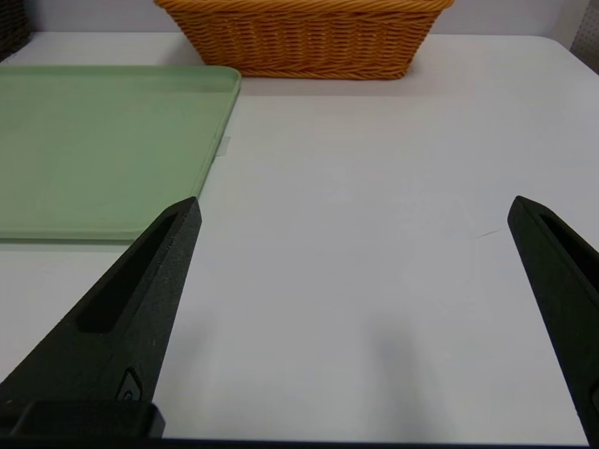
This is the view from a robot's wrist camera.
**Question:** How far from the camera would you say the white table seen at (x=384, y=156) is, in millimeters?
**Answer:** That's 335 millimeters.

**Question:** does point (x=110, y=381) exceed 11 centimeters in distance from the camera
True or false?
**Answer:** False.

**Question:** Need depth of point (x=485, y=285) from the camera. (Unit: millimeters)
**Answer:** Close to 232 millimeters.

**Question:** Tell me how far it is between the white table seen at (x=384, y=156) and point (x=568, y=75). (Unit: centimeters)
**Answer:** Close to 29.0 centimeters.

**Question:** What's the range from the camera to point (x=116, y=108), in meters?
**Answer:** 0.404 meters.

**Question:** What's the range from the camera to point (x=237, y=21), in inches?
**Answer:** About 15.7 inches from the camera.

